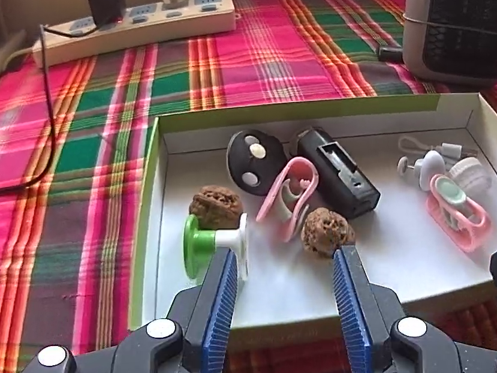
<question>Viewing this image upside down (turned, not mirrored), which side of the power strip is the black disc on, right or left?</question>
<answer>Left</answer>
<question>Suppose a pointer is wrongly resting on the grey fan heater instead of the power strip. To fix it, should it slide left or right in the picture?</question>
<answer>Left</answer>
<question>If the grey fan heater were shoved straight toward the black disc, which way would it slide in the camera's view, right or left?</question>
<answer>Left</answer>
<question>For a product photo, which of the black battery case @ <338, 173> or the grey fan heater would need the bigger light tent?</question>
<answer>The grey fan heater</answer>
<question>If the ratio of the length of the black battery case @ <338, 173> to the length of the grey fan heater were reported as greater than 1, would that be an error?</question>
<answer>Yes</answer>
